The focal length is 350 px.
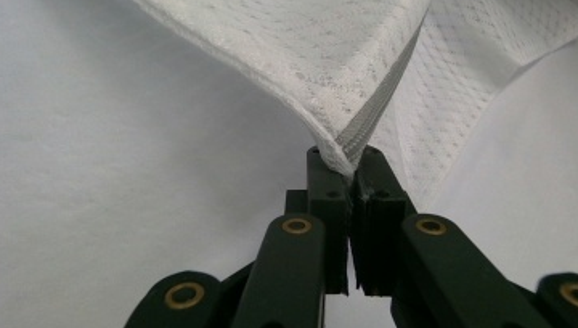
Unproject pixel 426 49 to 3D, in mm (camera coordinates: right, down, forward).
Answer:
(71, -59, 177)

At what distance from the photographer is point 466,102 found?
175 mm

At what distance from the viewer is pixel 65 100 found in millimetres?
114

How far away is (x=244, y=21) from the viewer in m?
0.113

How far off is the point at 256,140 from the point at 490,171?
4.84 inches

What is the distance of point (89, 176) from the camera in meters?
0.111

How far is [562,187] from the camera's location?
189mm

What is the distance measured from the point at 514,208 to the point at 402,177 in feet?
0.236

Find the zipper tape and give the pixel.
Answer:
(379,102)

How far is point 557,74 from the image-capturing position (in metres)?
0.216

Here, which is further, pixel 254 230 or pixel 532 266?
pixel 532 266

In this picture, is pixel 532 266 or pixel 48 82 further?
pixel 532 266

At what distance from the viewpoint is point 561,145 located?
198 millimetres

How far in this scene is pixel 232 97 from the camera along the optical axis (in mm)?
133

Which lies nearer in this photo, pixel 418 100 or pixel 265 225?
pixel 265 225

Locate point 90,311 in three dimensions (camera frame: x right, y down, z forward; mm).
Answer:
(-56, 42, 101)

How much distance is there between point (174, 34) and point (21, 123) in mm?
56

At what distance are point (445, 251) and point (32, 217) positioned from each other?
4.33 inches
